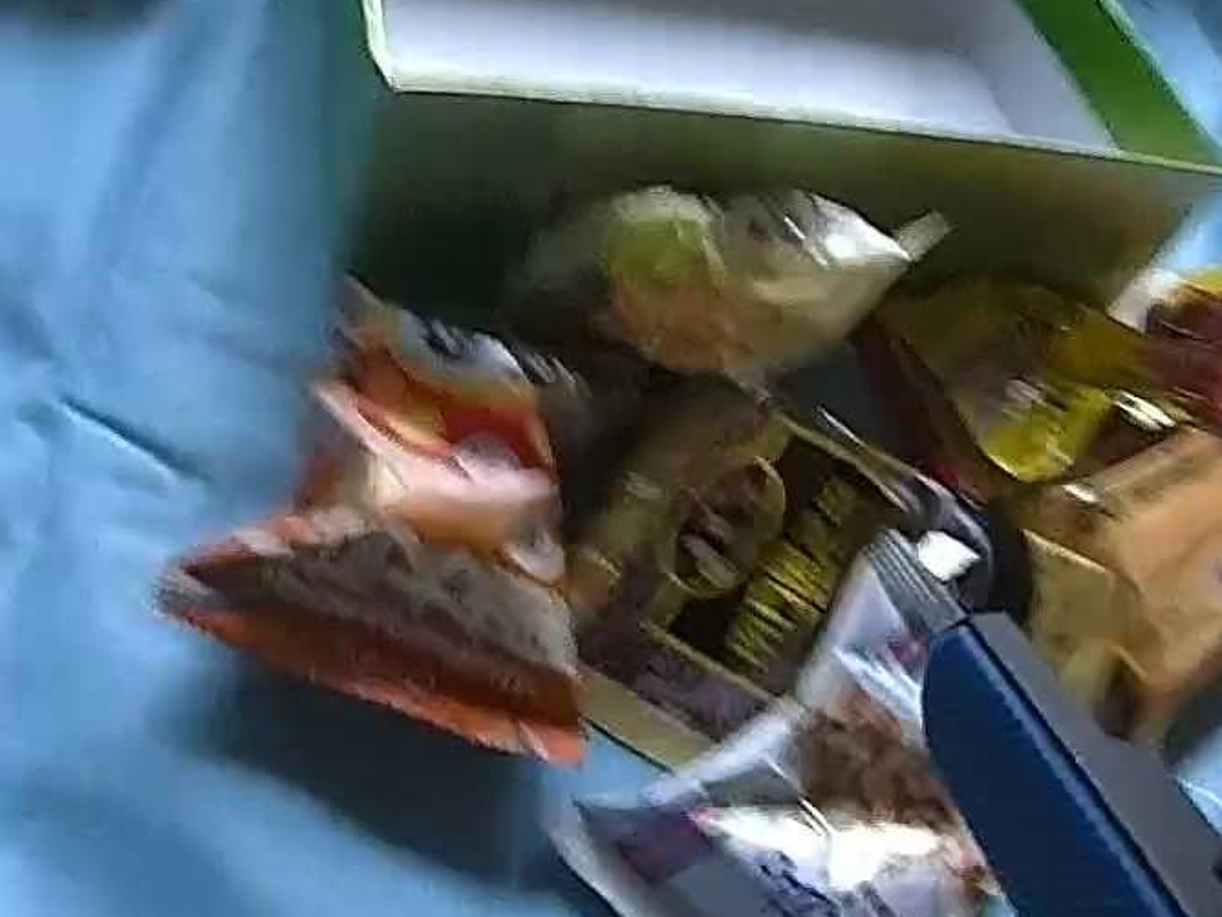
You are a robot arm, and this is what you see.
Turn the picture a quarter turn counterclockwise: would the dark gold packet at (738, 518) be below or above the orange packet at (407, 553)?
Answer:
Above
If someone pokes the right side of the dark gold packet at (738, 518) from the camera's perspective, does it slide farther or closer with respect to the orange packet at (407, 553)?
Answer:
Closer
Calling sorted(objects, key=lambda o: o.y) on pixel coordinates with y pointing down, which is last, the pale green packet at (697, 271) or the dark gold packet at (738, 518)?
Answer:
The dark gold packet
